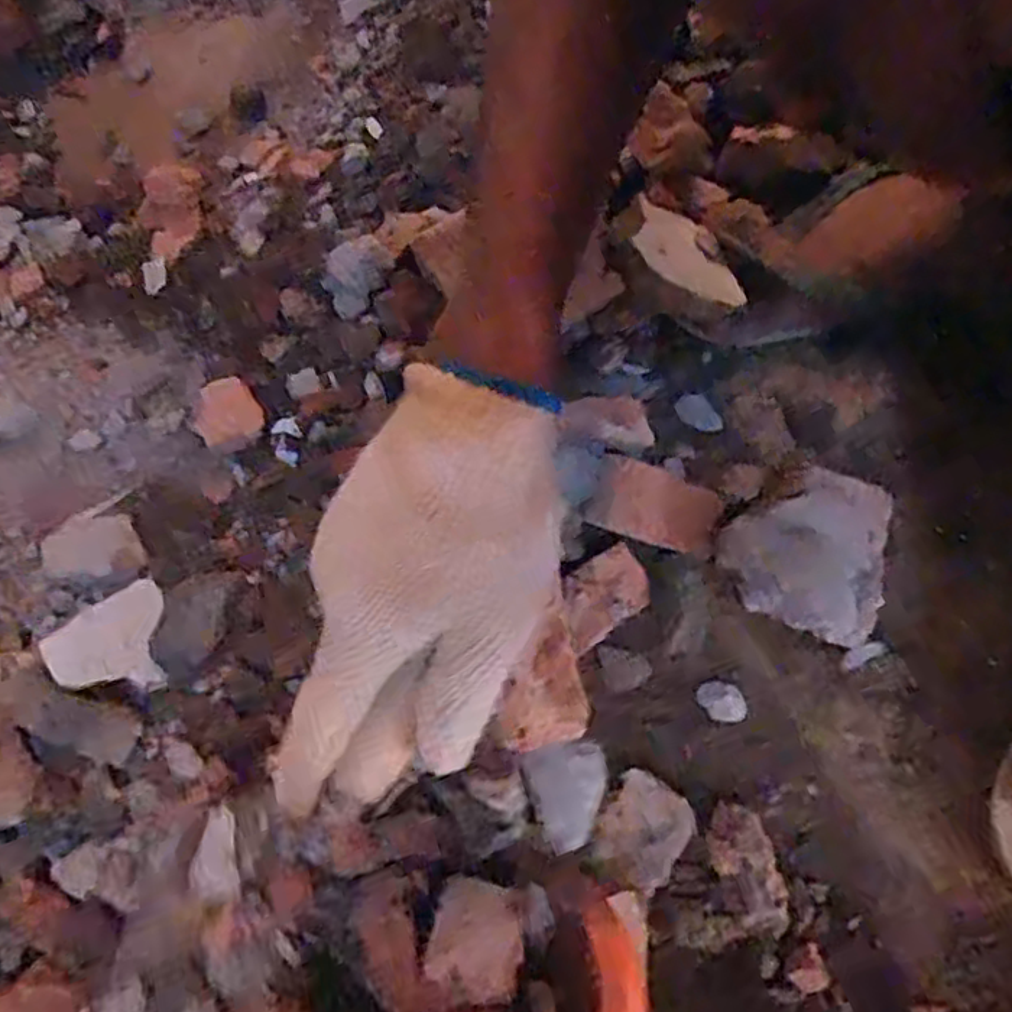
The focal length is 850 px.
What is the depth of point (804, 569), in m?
0.471
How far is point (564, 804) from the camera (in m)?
0.428
